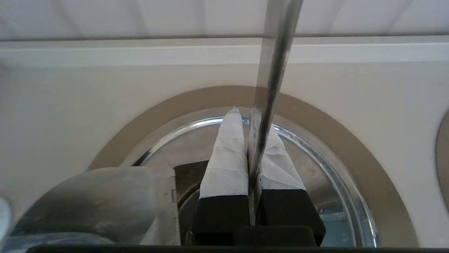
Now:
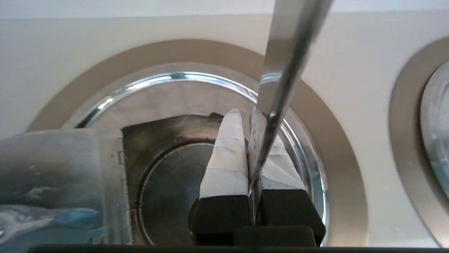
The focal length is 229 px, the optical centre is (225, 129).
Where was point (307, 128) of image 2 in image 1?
[349, 169]
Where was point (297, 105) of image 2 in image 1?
[336, 147]
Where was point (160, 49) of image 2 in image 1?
[205, 95]
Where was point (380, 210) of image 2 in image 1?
out of view
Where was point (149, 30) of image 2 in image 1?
[194, 77]
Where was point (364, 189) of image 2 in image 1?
[415, 233]
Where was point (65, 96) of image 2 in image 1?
[121, 138]
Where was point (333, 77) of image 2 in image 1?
[369, 118]
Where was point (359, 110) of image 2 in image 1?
[399, 150]
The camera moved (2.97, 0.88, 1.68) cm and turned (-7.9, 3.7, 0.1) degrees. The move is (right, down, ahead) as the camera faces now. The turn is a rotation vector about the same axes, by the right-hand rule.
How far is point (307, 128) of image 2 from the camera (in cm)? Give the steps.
Same point in image 1: (349, 169)
Lens distortion: small
With the camera's turn undone = (349, 169) rotated by (7.9, -3.7, -0.1) degrees = (329, 136)
Shift in x = 329 - 307 = 22 px
Pixels from centre = 329 - 225 = 104 px
Depth = (focal length * move right - pixels from centre * move ahead) / shift = (229 * 2.97 - 104 * 1.68) / 22 = (680.13 - 174.72) / 22 = 505.41 / 22 = 23.0 cm
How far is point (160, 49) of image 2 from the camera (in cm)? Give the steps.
Same point in image 1: (205, 95)
Lens distortion: small
With the camera's turn undone = (205, 95) rotated by (7.9, -3.7, -0.1) degrees = (189, 61)
Shift in x = 189 - 160 = 29 px
Pixels from centre = 189 - 225 = -36 px
Depth = (focal length * move right - pixels from centre * move ahead) / shift = (229 * 2.97 - (-36) * 1.68) / 29 = (680.13 - (-60.48)) / 29 = 740.61 / 29 = 25.5 cm
